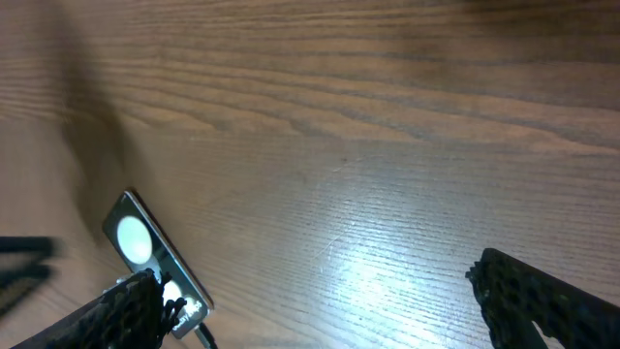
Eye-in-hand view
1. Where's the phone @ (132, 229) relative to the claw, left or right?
Pretty sure it's left.
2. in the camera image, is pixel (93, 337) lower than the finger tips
Yes.
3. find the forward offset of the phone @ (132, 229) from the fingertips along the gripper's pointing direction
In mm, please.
Roughly 217 millimeters ahead of the tips.
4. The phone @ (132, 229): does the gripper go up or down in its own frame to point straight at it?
Shift down.
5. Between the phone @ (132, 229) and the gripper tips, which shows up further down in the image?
The gripper tips are further down in the image.
